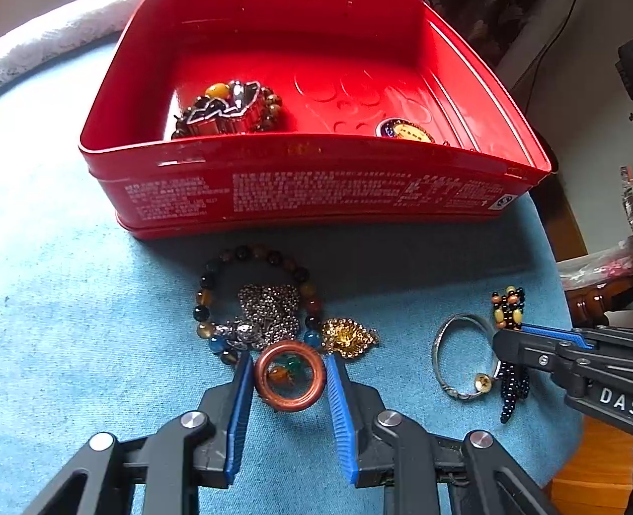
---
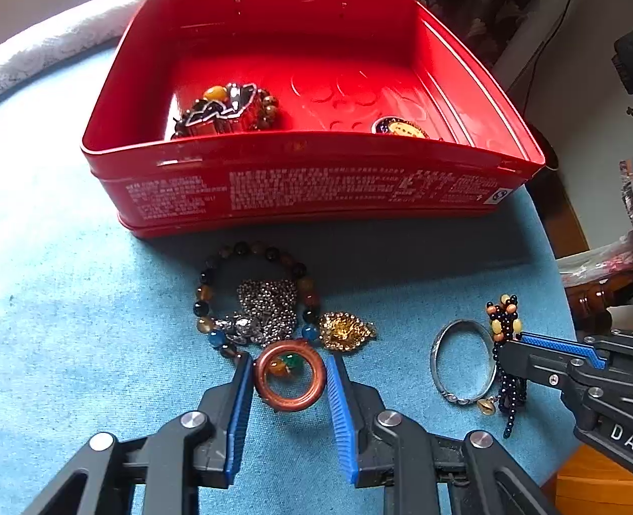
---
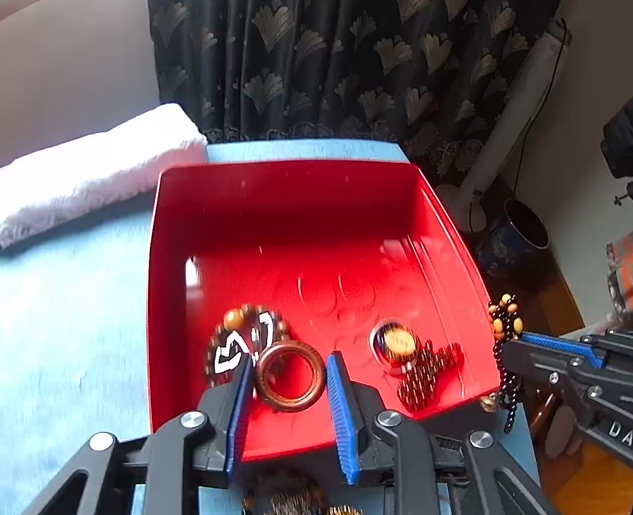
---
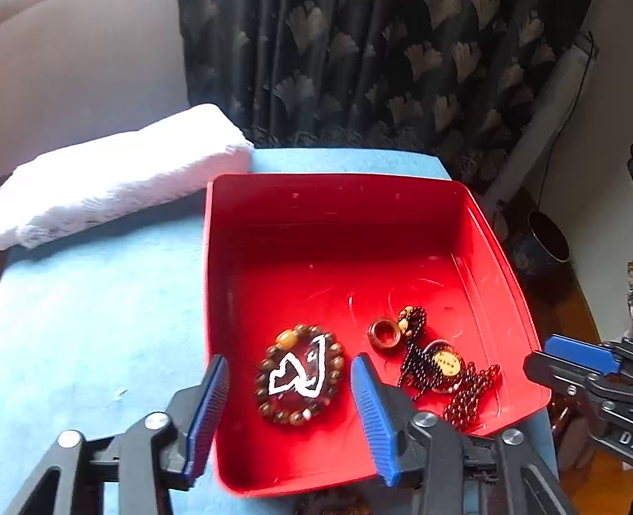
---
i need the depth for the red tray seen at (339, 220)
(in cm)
Close to 31.0 centimetres.

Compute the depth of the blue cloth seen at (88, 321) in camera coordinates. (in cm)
Maybe 20.9 centimetres.

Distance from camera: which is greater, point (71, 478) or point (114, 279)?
That's point (114, 279).

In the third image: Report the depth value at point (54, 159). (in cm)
Roughly 26.7 centimetres.

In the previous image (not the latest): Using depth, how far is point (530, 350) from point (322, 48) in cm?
Around 83.8 centimetres, point to point.

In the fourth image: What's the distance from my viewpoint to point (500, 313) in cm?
24.9 centimetres.

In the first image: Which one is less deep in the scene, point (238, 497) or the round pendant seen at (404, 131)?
Point (238, 497) is closer.

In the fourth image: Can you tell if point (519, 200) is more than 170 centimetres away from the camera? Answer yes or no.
No.

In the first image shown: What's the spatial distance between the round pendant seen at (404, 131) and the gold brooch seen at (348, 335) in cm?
Looks like 15.2 centimetres.

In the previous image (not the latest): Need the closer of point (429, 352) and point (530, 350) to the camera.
It's point (530, 350).

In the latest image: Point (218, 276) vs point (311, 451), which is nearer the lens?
Should be point (311, 451).

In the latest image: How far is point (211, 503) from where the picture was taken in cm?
Somewhere near 15.5 centimetres.

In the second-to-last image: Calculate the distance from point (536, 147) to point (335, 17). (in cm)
88.9 centimetres or so.

